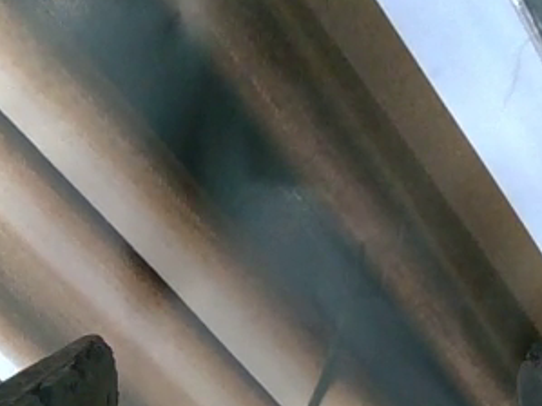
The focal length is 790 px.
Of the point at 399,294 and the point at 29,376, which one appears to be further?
the point at 399,294

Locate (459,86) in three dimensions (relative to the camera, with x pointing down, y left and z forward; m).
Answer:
(-0.018, -0.030, 0.122)

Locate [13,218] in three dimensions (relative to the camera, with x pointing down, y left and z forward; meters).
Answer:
(0.003, 0.048, 0.150)

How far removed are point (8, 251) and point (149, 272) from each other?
1.10 inches

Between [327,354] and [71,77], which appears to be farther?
[327,354]

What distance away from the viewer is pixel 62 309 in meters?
0.16

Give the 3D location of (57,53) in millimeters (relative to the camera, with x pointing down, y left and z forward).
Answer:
(-24, 34, 131)

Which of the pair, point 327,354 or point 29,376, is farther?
point 327,354

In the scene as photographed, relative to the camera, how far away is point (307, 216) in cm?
13.9

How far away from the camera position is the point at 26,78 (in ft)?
0.44

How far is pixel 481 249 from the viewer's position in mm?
136

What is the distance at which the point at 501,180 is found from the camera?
128mm

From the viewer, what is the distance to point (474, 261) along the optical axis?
13.7 centimetres

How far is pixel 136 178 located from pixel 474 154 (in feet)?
0.19

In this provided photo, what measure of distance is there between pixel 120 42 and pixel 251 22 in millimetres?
22

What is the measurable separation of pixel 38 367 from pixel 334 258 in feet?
0.18

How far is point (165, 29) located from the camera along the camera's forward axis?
0.13 meters

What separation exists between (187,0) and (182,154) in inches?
1.04

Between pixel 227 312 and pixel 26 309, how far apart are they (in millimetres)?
42

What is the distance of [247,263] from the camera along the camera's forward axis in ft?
0.48

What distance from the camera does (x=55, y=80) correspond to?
5.28 inches
